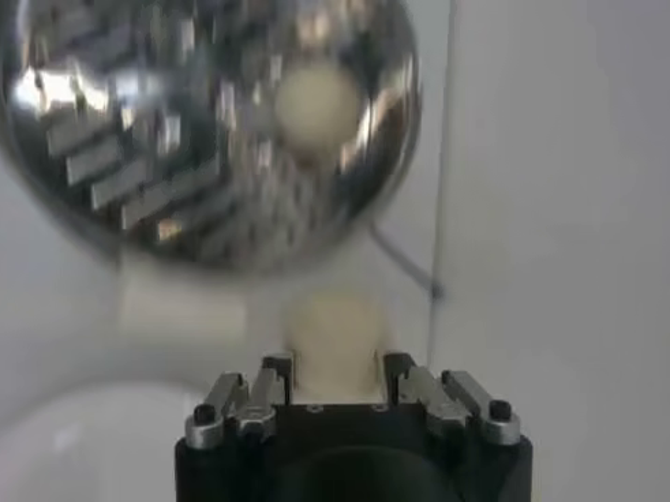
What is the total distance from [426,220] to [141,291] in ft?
1.383

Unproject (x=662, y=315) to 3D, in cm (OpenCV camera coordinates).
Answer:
(54.9, 10.9, 77.3)

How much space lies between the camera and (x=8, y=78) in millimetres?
283

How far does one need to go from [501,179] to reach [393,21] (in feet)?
1.218

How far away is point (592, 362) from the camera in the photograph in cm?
70.3

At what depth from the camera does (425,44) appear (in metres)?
0.638

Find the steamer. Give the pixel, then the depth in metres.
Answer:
[150,152], 0.338 metres

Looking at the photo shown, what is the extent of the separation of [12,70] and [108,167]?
3.20 inches

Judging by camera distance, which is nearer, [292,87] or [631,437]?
[292,87]

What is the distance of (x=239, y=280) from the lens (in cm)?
29.8

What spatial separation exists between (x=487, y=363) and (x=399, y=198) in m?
0.256

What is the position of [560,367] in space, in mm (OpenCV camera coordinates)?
(332, 172, 676)

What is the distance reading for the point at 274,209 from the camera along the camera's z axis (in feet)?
1.255

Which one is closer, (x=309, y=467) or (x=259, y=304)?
(x=309, y=467)

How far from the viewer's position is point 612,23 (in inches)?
31.47

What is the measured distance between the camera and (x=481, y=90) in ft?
2.205

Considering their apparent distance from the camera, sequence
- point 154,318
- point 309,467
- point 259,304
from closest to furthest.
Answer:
point 309,467 < point 154,318 < point 259,304

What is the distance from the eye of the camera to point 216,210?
0.359 meters
